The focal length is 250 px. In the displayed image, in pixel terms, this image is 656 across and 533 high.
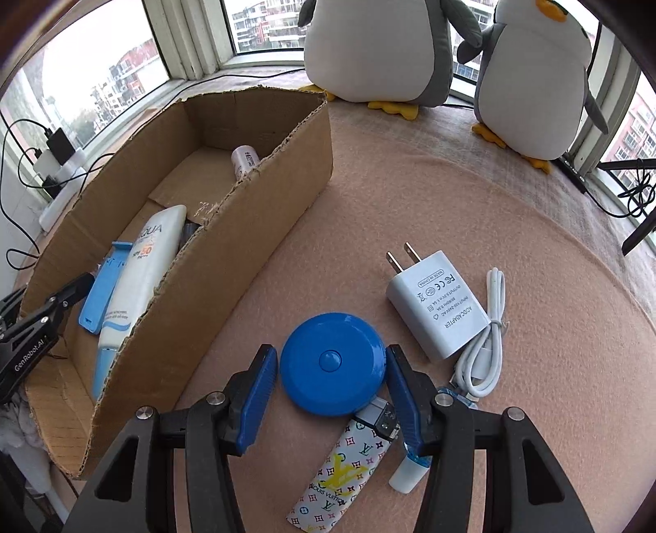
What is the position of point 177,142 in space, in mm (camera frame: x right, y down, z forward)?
(-146, -137, 184)

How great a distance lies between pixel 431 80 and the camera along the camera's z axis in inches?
7.08

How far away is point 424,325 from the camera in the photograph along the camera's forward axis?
10.9 cm

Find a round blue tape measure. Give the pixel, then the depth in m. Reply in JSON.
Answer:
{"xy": [333, 363], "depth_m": 0.106}

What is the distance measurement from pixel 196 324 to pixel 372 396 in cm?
8.5

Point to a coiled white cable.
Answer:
(490, 340)

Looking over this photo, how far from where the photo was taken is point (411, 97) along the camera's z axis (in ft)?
0.667

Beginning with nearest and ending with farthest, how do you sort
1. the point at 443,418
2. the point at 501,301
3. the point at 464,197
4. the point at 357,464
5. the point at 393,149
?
the point at 443,418 < the point at 357,464 < the point at 501,301 < the point at 464,197 < the point at 393,149

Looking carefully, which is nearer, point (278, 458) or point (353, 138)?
point (278, 458)

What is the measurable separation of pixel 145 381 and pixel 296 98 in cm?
17.6

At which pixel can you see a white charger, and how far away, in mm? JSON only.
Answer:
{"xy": [437, 304], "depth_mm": 111}

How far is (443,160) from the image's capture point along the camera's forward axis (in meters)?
0.182

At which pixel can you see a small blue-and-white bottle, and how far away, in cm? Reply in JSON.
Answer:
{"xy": [412, 470], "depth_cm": 8.9}

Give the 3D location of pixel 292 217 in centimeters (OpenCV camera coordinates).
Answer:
(-2.2, -4.0, 14.5)

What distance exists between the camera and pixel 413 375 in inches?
3.51

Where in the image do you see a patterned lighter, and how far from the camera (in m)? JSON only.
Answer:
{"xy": [347, 472], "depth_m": 0.093}

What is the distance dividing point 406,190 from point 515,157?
163 millimetres

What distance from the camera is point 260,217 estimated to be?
11.3 cm

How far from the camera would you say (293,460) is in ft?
0.341

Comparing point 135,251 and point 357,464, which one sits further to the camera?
point 135,251

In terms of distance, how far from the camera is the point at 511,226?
0.153 meters

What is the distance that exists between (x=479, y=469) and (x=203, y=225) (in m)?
0.176
